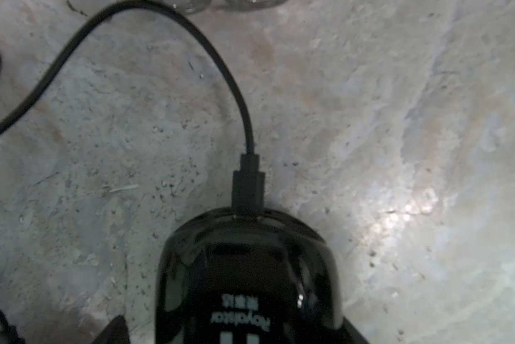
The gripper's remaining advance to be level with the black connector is 1.4 centimeters.
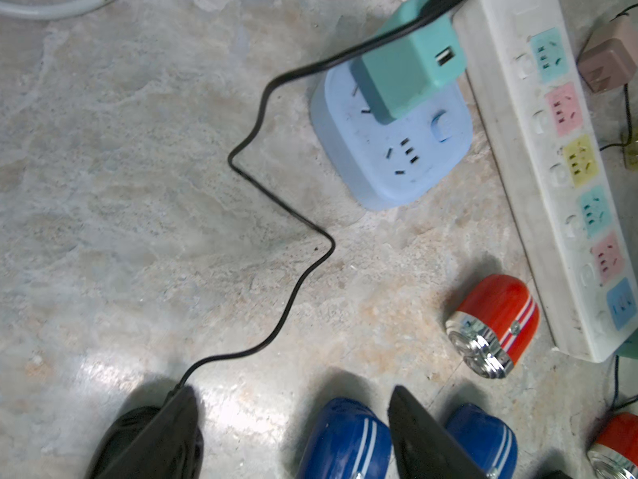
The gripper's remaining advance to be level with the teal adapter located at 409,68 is 8.9 centimeters.
